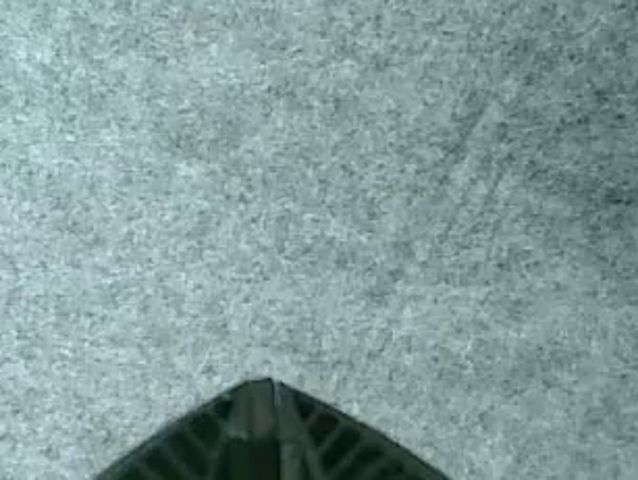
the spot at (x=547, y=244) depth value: 24.4 cm.
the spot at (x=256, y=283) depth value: 25.0 cm.
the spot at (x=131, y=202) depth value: 24.9 cm.
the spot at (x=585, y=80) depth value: 23.7 cm.
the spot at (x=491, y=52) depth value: 23.8 cm.
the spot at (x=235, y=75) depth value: 24.3 cm.
